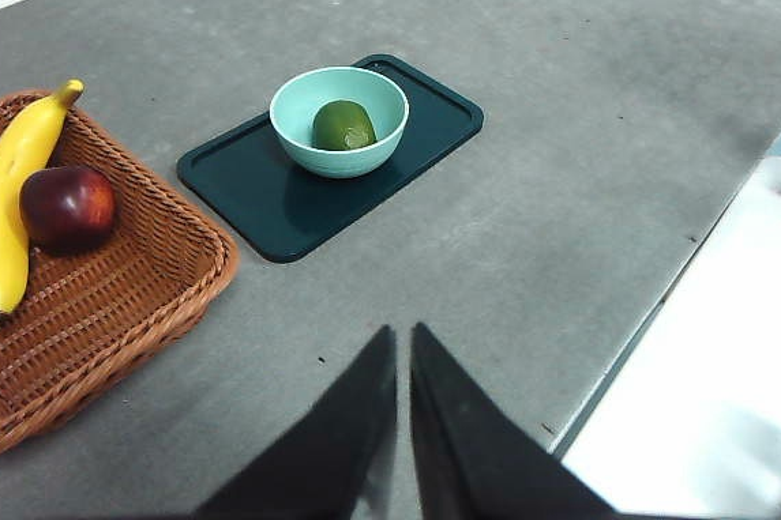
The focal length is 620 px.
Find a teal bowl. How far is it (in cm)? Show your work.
Pixel: (295, 105)
Opposite edges: (271, 122), (405, 122)
Apparent size = 405 - 271 = 134 px
Real size ≈ 11.6 cm
Depth = focal length * real size / apparent size = 620 * 11.6 / 134 = 53.7 cm
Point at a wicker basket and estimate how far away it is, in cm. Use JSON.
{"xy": [101, 309], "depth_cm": 44.9}
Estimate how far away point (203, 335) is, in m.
0.447
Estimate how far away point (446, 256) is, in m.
0.502
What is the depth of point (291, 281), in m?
0.482
